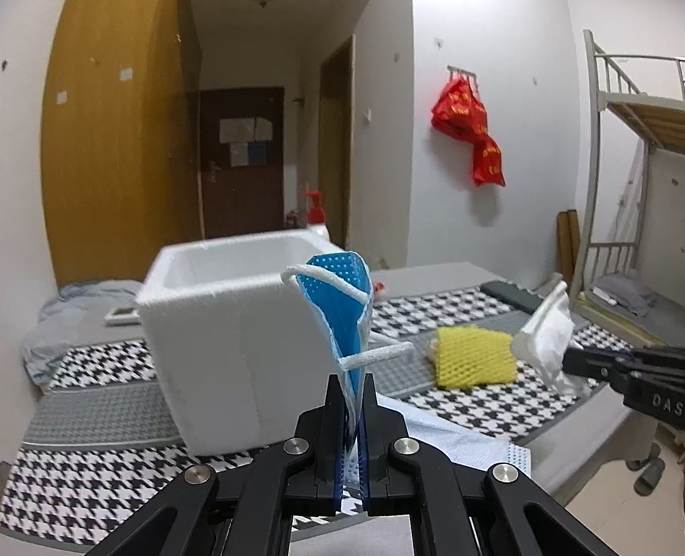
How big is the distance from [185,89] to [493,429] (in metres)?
2.982

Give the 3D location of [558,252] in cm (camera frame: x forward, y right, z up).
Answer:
(210.2, 170.3, 23.0)

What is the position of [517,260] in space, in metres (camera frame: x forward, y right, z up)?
(1.947, 1.190, 0.135)

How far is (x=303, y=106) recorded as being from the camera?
3253mm

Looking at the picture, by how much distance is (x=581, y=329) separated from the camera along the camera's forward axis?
1.537 feet

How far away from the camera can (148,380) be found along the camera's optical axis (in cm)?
34.6

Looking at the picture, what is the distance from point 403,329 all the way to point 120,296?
124.7cm

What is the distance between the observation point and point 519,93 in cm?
154.4

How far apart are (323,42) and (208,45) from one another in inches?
57.90

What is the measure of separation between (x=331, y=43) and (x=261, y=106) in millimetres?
1467

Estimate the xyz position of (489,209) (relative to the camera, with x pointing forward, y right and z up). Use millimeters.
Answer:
(1729, 868, 420)

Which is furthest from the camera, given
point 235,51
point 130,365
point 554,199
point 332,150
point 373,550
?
point 235,51

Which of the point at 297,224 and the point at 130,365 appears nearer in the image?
the point at 130,365

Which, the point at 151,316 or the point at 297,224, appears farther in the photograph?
the point at 297,224

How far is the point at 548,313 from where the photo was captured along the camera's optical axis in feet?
0.657

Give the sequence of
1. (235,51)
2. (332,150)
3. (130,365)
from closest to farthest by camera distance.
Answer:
(130,365) → (332,150) → (235,51)

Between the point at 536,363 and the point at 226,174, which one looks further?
the point at 226,174

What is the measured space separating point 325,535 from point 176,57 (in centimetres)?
250.3

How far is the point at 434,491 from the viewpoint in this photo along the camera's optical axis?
5.7cm

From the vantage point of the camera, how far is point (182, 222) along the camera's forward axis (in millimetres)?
2254

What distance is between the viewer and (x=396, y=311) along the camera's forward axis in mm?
546

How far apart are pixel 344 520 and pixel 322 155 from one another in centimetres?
296.9

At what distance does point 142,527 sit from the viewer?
1.62 inches
